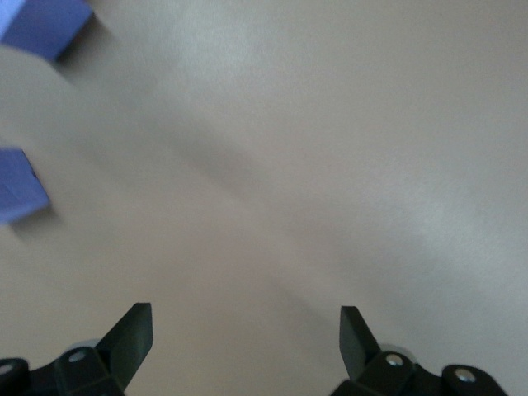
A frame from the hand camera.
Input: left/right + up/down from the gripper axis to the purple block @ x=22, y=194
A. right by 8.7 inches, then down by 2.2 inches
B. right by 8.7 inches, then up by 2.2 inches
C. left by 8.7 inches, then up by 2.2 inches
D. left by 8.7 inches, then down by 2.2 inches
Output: C. left by 8.7 inches, then up by 2.2 inches
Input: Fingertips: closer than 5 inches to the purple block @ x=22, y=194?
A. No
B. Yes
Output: A. No
